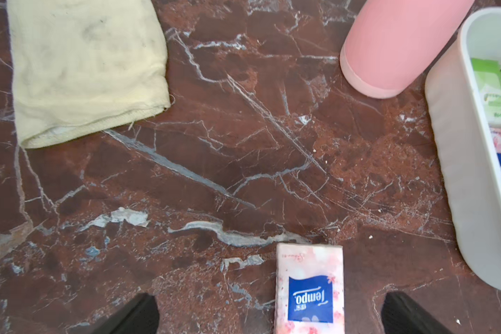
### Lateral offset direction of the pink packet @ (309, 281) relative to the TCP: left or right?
right

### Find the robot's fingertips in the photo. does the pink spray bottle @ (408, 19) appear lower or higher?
higher

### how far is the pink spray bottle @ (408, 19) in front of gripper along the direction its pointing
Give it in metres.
0.148

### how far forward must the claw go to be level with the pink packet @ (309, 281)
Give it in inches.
2.4

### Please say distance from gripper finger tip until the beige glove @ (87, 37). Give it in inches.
11.4

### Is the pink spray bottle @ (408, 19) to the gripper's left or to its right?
right

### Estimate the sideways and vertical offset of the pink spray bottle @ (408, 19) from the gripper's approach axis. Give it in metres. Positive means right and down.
[0.107, -0.101]

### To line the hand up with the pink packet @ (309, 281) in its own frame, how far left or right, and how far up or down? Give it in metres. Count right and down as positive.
[0.030, 0.062]

